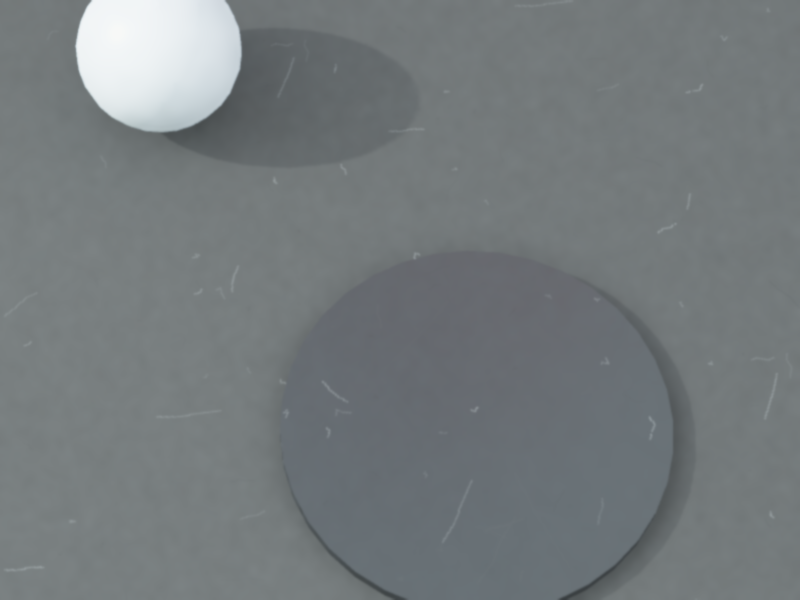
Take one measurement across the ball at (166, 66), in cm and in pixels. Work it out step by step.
Physical span ≈ 4.1 cm
Edge pixels: (79, 66), (239, 66)
Span in the image = 239 - 79 = 160 px
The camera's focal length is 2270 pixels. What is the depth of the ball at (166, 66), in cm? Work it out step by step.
Distance = focal length · physical span / span in the image = 2270 · 4.1 / 160 = 58.2 cm
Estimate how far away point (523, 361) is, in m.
0.577
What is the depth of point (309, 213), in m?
0.599
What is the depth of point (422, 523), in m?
0.557
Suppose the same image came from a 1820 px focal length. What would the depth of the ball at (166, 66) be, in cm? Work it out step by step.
Distance = focal length · physical span / span in the image = 1820 · 4.1 / 160 = 46.6 cm
